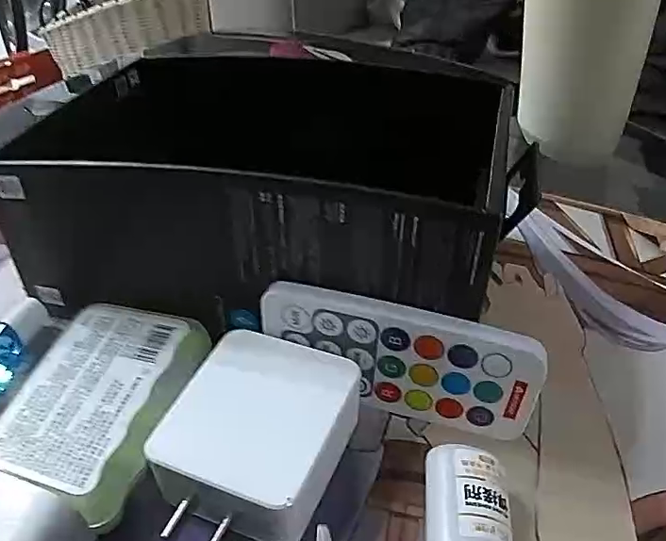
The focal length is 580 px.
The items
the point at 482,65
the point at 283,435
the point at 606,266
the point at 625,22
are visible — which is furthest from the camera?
the point at 482,65

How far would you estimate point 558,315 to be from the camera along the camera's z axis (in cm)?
22.2

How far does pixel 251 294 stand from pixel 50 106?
1.278 ft

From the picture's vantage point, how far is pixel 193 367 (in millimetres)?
179

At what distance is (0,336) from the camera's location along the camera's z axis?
0.19 meters

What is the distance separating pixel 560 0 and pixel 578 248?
0.486 ft

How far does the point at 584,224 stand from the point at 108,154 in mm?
232

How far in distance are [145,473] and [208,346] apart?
49 millimetres

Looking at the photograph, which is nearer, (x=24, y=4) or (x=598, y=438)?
(x=598, y=438)

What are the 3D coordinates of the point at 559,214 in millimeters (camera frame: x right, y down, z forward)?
(117, -34, 286)

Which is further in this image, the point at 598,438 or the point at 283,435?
the point at 598,438

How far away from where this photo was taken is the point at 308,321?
0.17m

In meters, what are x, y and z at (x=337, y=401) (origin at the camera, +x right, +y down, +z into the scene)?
(0.001, 0.035, 0.153)

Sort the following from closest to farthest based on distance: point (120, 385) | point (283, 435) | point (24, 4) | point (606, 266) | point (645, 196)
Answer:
1. point (283, 435)
2. point (120, 385)
3. point (606, 266)
4. point (645, 196)
5. point (24, 4)

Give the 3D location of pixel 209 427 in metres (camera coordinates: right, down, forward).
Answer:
(-0.032, 0.041, 0.146)

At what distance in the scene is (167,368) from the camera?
6.73 inches

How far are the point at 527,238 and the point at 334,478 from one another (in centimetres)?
16.0

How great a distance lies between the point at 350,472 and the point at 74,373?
0.302ft

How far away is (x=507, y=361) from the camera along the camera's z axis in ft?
0.50

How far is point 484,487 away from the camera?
0.14m

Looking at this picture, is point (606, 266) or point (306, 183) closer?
point (306, 183)

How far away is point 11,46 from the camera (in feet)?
4.85

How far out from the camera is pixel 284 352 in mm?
168
